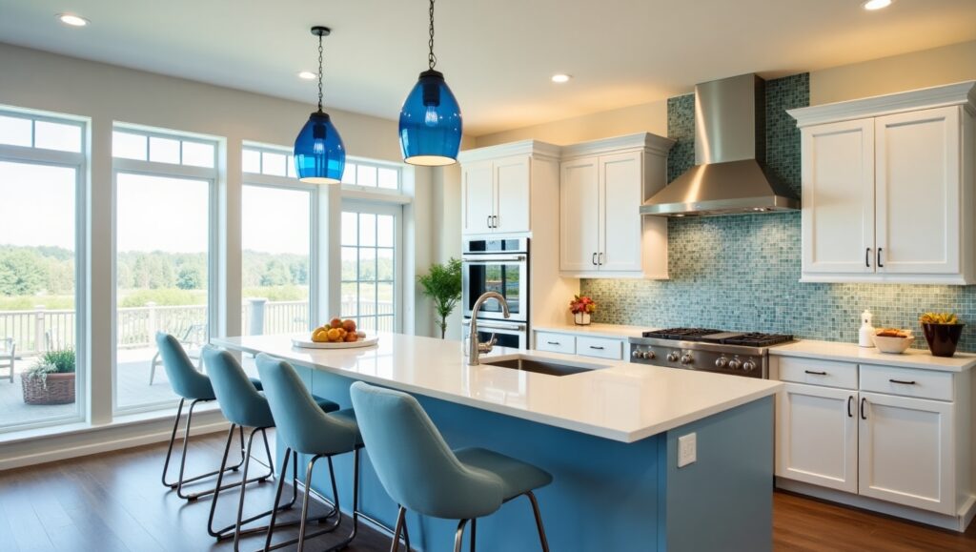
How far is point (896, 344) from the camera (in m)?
3.594
